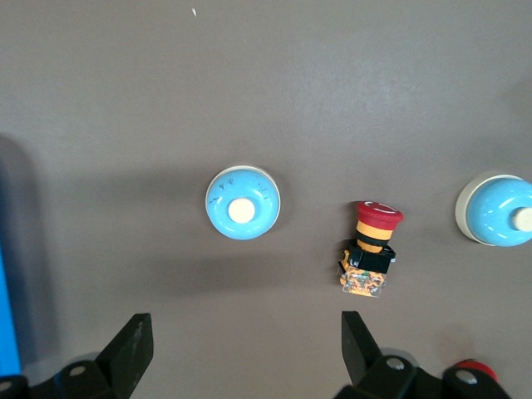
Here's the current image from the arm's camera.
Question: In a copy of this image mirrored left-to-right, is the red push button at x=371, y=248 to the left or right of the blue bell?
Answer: Left

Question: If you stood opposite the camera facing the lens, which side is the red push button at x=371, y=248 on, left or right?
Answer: Left

